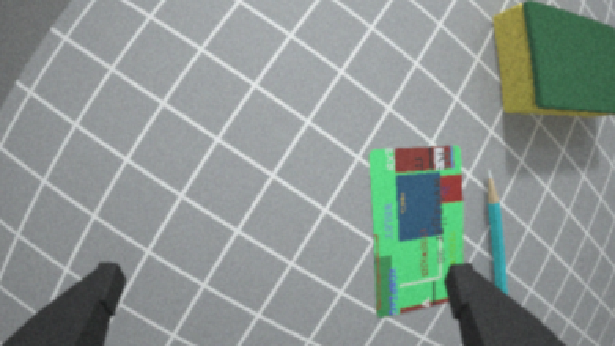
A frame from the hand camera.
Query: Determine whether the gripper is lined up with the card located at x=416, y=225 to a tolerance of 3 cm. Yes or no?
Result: no
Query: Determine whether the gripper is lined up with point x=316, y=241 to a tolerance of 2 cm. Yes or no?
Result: no
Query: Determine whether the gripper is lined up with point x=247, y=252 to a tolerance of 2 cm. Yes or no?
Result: no
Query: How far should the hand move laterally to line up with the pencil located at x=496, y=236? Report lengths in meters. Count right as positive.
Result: 0.114
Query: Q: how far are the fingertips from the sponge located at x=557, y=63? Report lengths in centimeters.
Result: 18.1
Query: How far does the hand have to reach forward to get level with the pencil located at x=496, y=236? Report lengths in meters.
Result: 0.062
